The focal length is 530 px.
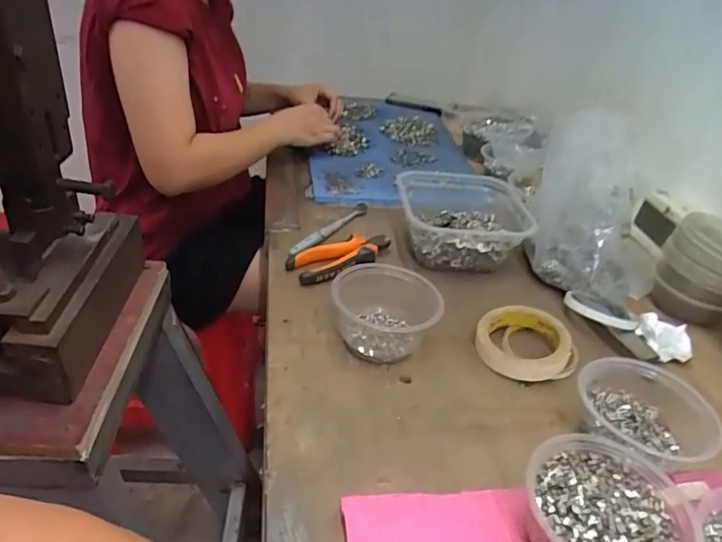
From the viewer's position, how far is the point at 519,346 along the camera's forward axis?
62.1 cm

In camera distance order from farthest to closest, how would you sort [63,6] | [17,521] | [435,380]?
[63,6], [435,380], [17,521]

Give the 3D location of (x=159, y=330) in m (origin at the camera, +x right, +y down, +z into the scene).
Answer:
(-0.276, 0.081, 0.723)

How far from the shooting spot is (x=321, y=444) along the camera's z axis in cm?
46.2

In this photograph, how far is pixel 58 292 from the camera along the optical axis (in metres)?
0.500

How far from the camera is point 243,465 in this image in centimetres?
96.9

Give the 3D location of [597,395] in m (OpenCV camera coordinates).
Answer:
(0.228, 0.119, 0.507)

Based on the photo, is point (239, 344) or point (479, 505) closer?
point (479, 505)

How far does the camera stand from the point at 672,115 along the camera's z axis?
107.9 cm

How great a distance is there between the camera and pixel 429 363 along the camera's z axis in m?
0.560

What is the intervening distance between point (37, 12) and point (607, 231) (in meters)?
0.647

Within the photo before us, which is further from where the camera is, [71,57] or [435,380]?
[71,57]

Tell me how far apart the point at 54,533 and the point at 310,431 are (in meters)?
0.221

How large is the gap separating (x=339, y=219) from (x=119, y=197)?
0.369 m

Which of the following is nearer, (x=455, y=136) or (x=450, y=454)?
(x=450, y=454)

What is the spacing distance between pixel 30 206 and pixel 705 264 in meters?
0.745

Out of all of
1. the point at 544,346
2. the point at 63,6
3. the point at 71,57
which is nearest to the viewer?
the point at 544,346

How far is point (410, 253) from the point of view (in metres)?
0.756

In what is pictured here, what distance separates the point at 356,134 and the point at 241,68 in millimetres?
251

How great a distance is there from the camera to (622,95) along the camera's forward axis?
42.49 inches

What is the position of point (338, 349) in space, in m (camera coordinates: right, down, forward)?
(-0.024, 0.083, 0.557)

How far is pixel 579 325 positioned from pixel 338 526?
16.68 inches

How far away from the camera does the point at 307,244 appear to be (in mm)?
700
